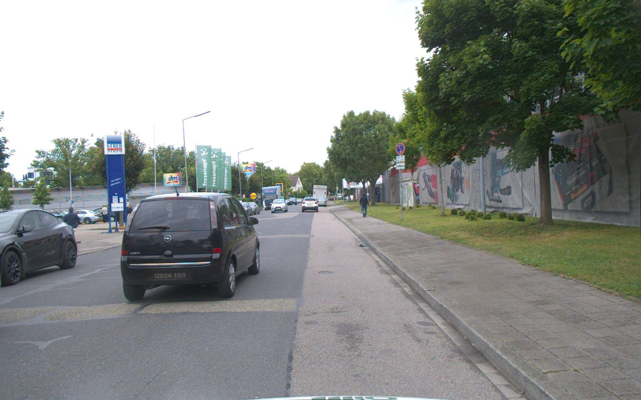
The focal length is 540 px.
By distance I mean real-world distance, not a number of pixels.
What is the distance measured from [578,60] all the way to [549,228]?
8.34m

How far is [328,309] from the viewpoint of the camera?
24.6 feet

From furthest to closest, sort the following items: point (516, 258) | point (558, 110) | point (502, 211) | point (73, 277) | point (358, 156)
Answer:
1. point (358, 156)
2. point (502, 211)
3. point (558, 110)
4. point (73, 277)
5. point (516, 258)

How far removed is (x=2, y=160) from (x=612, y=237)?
74.1 feet

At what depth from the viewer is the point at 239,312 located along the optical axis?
7.29m

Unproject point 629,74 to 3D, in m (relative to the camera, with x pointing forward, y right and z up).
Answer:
(7.89, 4.45, 1.71)

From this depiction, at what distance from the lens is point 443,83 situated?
1554 cm

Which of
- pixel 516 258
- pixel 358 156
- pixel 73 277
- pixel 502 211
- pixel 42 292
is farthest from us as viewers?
pixel 358 156

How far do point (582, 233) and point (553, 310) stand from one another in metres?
8.24

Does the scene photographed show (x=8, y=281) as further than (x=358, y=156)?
No

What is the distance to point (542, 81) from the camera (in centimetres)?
1341

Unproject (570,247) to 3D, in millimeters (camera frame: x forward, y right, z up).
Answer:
(11135, 5058, -993)

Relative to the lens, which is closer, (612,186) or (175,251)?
(175,251)

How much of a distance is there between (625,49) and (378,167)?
52.6 meters

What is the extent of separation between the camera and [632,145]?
1548 centimetres

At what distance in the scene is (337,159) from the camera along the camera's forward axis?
195 feet

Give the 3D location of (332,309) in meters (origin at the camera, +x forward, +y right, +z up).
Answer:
(7.52, 0.09, -1.50)

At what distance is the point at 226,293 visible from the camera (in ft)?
25.8

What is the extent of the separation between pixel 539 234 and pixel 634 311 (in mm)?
8797

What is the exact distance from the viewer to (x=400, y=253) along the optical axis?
13.4 metres

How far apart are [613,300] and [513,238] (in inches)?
298

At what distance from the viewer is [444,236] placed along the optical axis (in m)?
16.7

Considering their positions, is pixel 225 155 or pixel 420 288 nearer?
pixel 420 288
